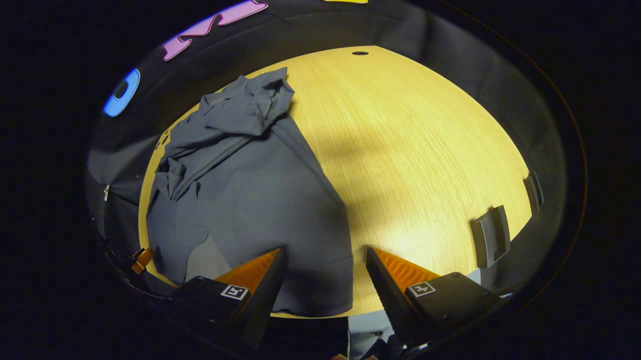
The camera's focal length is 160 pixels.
Find the depth of the point at [405, 196]. Give it in centimetres. Return JSON.
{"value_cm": 15.3}
Distance between the point at [292, 296] and the point at [370, 220] please
Give it in centimetres. Return JSON.
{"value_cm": 12.7}
How far back from the lens is the point at [280, 210] in centimetres? Return JSON.
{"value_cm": 17.4}
Report the depth value at the point at [292, 296]. Give it in centimetres. Return JSON.
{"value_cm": 12.9}
